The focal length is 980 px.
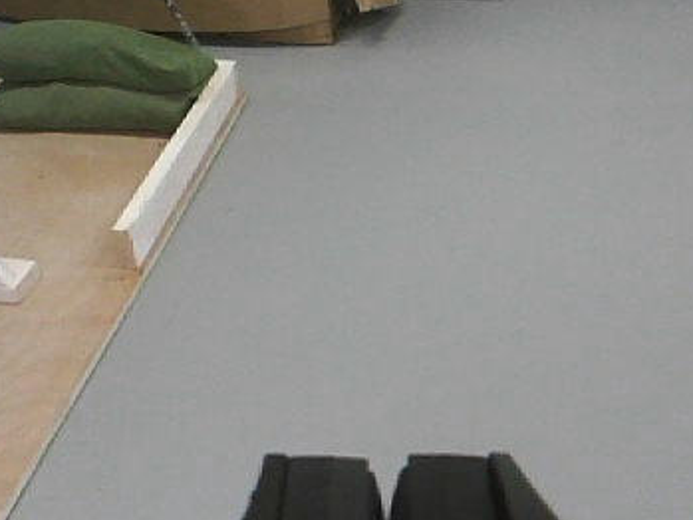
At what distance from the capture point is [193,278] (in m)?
1.700

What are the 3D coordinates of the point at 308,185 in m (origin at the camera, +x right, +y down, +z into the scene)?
(-0.073, -0.147, 1.934)

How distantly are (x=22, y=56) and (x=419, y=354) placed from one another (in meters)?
1.111

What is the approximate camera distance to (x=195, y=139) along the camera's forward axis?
194.8 cm

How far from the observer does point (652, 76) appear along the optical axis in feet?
7.394

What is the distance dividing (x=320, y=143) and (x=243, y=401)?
0.771m

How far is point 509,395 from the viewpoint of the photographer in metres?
1.428

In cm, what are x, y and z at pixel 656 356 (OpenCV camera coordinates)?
(47.2, 14.7, 148.2)

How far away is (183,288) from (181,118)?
1.647ft

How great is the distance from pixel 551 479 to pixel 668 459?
16.7cm

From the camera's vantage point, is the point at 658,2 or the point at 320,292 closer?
the point at 320,292

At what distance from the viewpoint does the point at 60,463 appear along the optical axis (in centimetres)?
136.7

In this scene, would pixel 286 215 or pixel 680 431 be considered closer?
pixel 680 431

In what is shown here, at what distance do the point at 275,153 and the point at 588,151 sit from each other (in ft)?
2.108

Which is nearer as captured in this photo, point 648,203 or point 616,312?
point 616,312

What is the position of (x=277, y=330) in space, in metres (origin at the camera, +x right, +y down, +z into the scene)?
(-0.110, 0.113, 1.577)

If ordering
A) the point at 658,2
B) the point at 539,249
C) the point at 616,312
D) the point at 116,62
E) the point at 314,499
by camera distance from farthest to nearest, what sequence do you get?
1. the point at 658,2
2. the point at 116,62
3. the point at 539,249
4. the point at 616,312
5. the point at 314,499

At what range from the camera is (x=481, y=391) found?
1.438 meters

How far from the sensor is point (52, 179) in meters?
1.960

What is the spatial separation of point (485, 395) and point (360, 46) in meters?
1.270

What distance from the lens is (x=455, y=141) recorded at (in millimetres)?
2046

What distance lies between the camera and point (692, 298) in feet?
5.209

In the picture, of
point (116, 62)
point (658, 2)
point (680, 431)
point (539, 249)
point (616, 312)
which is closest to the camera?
point (680, 431)
